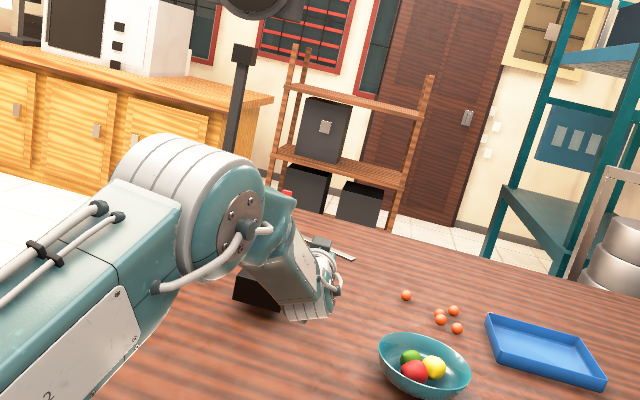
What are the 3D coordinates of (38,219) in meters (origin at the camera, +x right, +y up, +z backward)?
(-1.722, -0.119, -3.094)

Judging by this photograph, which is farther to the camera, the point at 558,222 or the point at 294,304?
the point at 558,222

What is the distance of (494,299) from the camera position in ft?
4.519

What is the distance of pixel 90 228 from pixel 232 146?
2.680 m

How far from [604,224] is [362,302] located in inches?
105.84

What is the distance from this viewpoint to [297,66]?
4.933 m

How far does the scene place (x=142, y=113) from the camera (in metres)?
3.377

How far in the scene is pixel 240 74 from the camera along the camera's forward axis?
2.825 metres

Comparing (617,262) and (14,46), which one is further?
(14,46)

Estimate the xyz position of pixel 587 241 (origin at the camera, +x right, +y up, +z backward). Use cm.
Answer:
(102.3, -15.9, -193.4)

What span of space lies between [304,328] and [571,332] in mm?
725

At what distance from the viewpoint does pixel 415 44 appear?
463.5 cm

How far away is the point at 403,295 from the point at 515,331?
0.275m

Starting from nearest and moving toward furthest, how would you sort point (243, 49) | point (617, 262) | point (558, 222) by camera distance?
point (617, 262)
point (243, 49)
point (558, 222)

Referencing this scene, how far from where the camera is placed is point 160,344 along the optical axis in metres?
0.859

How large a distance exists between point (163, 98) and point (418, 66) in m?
2.446

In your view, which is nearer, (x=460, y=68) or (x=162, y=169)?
(x=162, y=169)

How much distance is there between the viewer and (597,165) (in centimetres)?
233.5

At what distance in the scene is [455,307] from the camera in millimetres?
1210

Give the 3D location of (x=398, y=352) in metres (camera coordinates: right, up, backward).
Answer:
(0.150, -0.292, -0.968)

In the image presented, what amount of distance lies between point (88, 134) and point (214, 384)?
3127 millimetres

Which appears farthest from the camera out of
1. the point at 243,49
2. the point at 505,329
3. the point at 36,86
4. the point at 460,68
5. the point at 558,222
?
the point at 460,68

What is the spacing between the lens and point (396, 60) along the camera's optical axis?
4.705 metres
